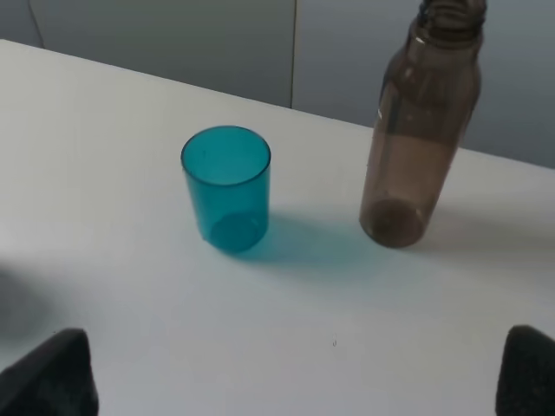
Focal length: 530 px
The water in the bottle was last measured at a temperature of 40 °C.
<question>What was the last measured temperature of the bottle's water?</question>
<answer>40 °C</answer>
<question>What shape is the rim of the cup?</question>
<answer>The rim of the cup is round.</answer>
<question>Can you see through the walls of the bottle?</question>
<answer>Yes, the bottle is see-through.</answer>
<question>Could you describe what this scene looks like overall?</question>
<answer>A translucent teal cup and a translucent brown bottle stand apart on a plain white surface, with grey panels behind it. Dark gripper tips poke in at the lower left and lower right corners, and a dark shadow falls at the left edge.</answer>
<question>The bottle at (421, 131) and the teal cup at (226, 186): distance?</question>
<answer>0.144 m</answer>
